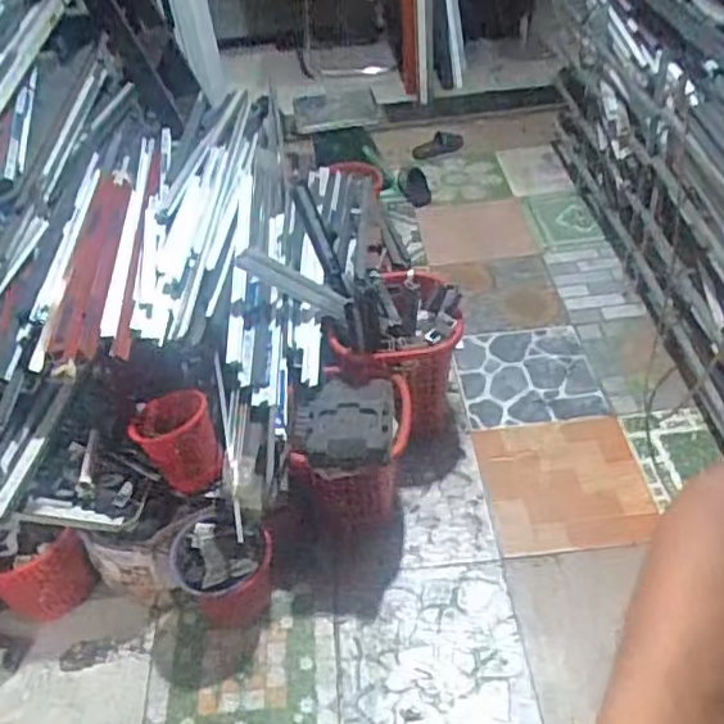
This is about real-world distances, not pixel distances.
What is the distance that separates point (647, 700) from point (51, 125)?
75.47 inches

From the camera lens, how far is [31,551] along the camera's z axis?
156.7cm

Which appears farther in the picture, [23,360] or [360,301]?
[360,301]

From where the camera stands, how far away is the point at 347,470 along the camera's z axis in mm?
1604

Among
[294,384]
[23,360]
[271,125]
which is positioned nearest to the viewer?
[23,360]

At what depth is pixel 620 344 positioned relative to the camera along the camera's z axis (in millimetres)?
2370

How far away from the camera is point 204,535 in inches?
61.15

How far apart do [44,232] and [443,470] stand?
1.175 metres

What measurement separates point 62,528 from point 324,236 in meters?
0.861

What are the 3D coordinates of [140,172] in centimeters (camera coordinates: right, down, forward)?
(-56.4, -48.2, 187.1)

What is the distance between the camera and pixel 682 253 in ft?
6.853

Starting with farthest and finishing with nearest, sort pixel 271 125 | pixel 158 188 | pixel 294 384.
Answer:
pixel 271 125, pixel 158 188, pixel 294 384

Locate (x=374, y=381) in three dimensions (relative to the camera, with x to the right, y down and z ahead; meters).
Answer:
(0.029, 0.047, 1.720)

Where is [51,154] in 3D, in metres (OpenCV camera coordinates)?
(-0.745, -0.498, 1.765)

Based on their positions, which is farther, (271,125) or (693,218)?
(271,125)

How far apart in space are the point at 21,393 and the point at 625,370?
1.713 metres

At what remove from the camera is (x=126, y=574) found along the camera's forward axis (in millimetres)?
1637

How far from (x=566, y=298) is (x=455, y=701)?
1.473 meters

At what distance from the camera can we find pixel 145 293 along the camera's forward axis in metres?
1.554

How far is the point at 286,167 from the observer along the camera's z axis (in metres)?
2.331

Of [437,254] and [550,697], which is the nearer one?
[550,697]

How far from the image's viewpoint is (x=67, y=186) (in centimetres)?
175.7

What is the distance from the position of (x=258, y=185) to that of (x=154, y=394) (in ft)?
1.927
